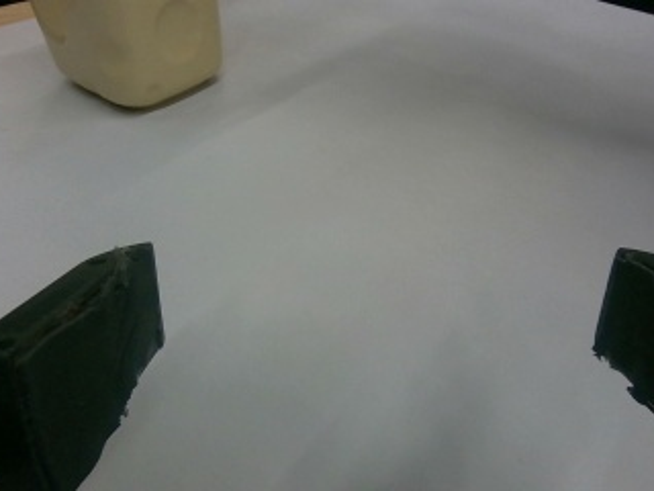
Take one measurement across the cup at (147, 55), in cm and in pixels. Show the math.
Real size ≈ 9.7 cm
Endpoints: (52, 55), (221, 55)
Size in the image = 221 − 52 = 169 px
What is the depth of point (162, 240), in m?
0.196
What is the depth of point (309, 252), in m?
0.198
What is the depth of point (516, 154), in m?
0.268
